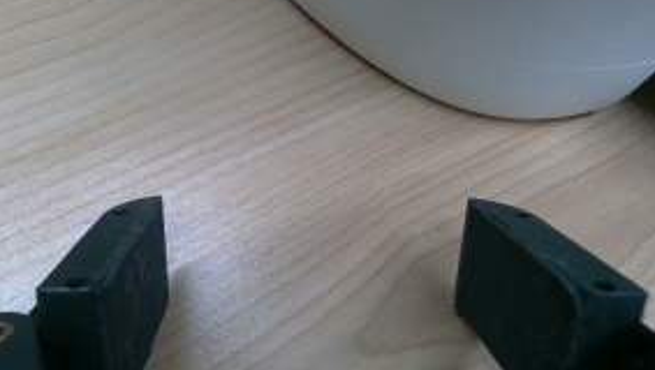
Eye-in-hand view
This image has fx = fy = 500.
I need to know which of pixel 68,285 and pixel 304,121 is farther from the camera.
Pixel 304,121
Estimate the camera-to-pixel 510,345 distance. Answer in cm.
Roughly 8 cm
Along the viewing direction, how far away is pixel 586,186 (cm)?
Roughly 13 cm
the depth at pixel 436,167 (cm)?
Roughly 13 cm
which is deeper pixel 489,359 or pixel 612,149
Pixel 612,149
